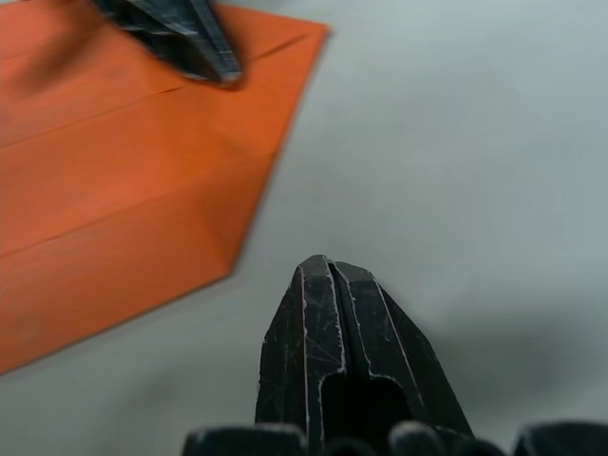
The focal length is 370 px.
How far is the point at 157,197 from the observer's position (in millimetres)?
114

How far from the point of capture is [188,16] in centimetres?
11.8

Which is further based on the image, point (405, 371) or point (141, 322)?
point (141, 322)

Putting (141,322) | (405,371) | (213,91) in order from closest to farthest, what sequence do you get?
(405,371)
(141,322)
(213,91)

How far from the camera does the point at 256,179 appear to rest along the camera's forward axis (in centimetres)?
11.8

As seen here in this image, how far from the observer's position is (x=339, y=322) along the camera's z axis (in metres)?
0.067

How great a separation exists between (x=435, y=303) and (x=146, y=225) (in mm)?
84

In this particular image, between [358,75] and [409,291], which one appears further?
[358,75]

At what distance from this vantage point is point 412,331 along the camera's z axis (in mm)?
67

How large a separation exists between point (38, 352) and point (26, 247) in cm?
3.1

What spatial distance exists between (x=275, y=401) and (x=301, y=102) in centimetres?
10.3

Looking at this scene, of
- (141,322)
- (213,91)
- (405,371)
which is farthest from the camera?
(213,91)

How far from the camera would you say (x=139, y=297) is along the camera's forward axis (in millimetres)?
99

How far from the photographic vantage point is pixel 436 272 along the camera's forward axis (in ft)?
0.332

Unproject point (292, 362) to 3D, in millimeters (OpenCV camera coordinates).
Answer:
(-2, 22, 61)

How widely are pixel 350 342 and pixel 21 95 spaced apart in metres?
0.148

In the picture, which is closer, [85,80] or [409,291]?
[409,291]

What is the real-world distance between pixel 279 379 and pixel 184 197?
0.071m

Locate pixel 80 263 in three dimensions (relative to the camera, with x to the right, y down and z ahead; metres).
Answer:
(-0.063, 0.011, 0.104)

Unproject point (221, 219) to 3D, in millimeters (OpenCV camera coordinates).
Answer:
(-25, -2, 111)

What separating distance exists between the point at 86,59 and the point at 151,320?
11.0cm

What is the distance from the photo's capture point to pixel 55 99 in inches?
5.34

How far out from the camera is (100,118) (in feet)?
0.432
